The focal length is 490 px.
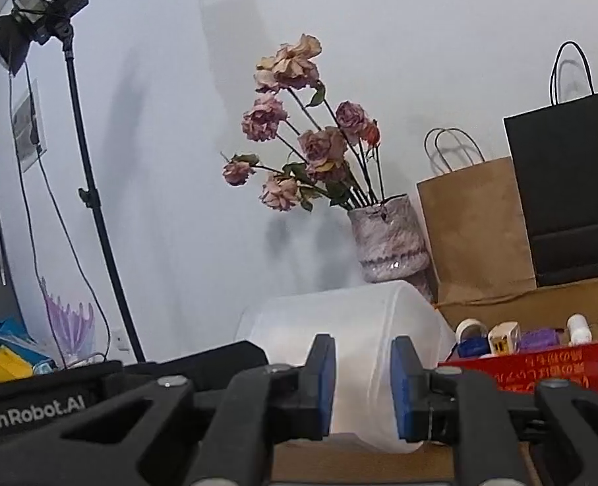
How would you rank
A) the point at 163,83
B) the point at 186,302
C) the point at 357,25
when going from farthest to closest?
the point at 186,302, the point at 163,83, the point at 357,25

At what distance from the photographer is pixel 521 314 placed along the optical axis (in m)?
0.663

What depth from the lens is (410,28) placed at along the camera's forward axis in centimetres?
90.8

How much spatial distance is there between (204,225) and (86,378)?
129.8 centimetres

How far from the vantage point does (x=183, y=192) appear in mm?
1439

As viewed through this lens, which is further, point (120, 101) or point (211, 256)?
point (120, 101)

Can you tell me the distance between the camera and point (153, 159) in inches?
59.15

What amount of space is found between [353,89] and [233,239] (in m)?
0.548

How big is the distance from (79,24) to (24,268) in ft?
4.823

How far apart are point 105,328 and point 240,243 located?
3.212 feet

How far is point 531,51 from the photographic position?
77.3 centimetres

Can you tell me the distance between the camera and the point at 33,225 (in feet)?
7.422

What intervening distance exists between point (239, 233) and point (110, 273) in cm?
36.9

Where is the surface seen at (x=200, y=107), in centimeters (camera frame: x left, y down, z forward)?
(28.0, -37.5, 132.0)

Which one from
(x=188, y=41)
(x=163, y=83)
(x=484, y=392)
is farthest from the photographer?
(x=163, y=83)

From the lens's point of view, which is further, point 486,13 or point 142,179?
point 142,179

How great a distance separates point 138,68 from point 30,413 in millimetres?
1552

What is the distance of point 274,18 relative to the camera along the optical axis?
110.6 cm

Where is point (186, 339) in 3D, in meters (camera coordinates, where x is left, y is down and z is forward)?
(0.378, 0.319, 1.593)

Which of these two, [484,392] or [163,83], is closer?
[484,392]

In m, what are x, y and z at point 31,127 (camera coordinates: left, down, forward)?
(1.312, -0.540, 2.081)

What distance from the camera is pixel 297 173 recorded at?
3.208ft

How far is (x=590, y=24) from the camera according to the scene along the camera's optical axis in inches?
27.21
